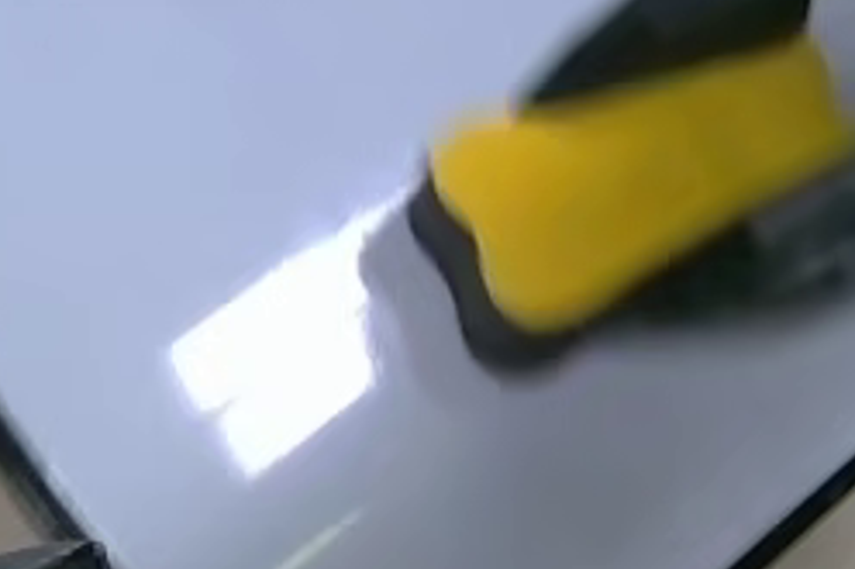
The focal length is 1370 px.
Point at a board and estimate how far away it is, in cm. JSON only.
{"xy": [36, 25], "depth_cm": 18.7}
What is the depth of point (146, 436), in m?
0.181
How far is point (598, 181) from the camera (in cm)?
18.3
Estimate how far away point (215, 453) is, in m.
0.184
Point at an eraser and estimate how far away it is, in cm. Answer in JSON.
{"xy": [642, 194], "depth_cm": 18.3}
